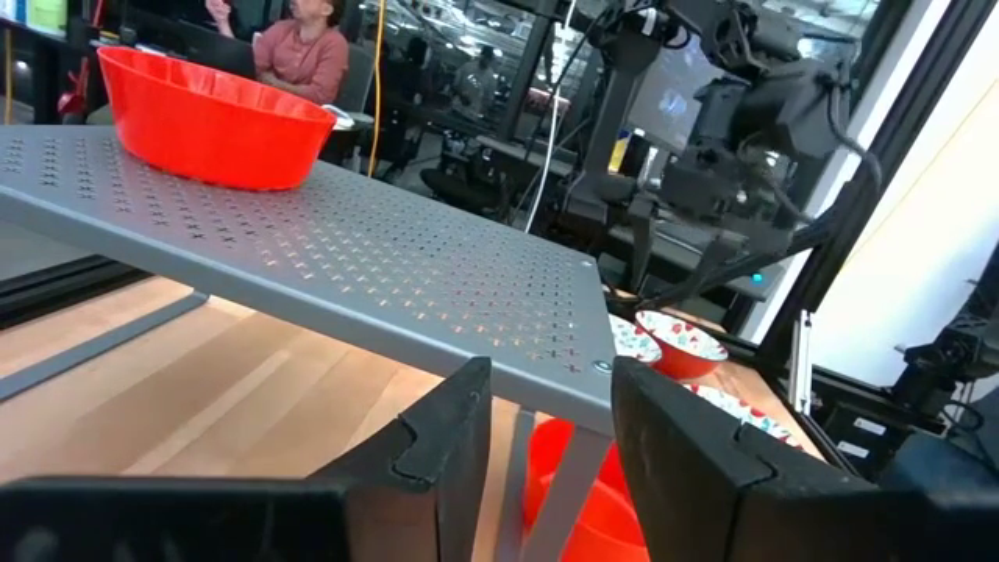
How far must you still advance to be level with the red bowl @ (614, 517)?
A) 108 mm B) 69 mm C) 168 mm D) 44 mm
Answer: C) 168 mm
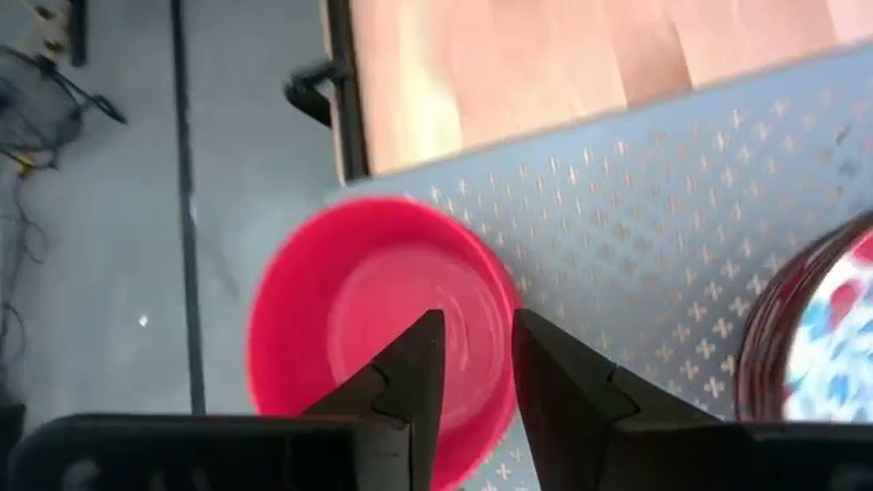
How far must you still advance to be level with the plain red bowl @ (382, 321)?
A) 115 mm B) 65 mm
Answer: A) 115 mm
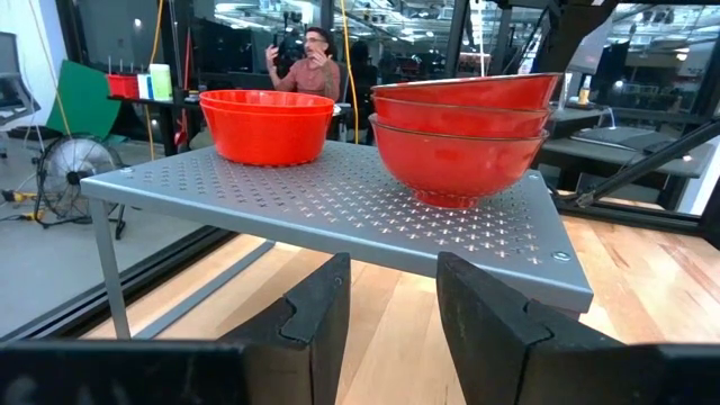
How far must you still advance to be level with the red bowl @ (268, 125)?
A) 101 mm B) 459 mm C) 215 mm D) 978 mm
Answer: C) 215 mm
